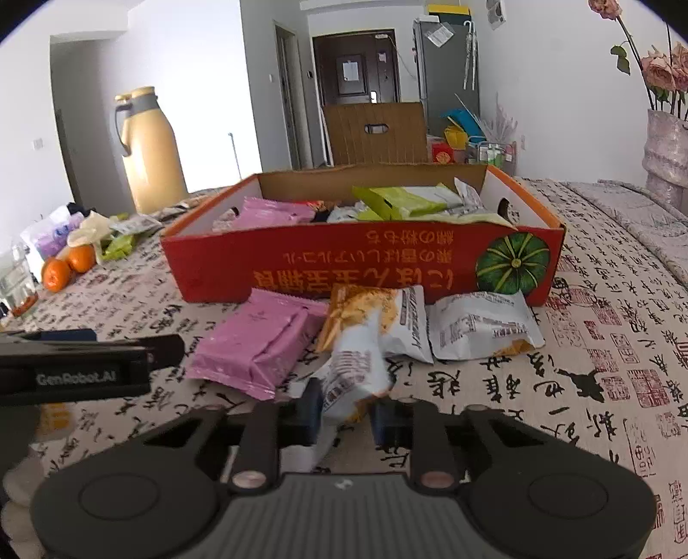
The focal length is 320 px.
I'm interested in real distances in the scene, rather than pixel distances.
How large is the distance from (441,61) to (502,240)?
3044mm

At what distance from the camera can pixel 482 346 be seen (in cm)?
18.8

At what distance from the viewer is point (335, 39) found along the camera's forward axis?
10.957 feet

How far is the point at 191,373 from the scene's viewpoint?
189 mm

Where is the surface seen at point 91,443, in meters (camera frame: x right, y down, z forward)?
(-0.173, 0.091, 0.153)

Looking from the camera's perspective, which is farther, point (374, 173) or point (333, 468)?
point (374, 173)

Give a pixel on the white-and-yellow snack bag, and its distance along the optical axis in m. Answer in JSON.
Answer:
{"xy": [355, 374], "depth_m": 0.115}

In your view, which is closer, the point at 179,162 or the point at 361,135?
the point at 179,162

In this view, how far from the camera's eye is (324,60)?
141.05 inches

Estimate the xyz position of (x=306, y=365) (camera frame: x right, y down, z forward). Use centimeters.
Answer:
(-2.5, 3.5, 20.5)

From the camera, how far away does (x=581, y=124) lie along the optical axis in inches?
32.84

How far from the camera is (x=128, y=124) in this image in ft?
1.641

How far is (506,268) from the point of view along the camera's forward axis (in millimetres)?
211

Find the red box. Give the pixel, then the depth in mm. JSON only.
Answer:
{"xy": [327, 271], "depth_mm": 237}

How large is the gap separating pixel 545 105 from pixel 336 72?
3.715m

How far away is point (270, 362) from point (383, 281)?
0.338ft

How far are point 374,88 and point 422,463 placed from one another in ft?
16.147

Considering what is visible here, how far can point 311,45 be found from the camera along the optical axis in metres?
3.406

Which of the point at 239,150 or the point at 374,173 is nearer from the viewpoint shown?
the point at 374,173
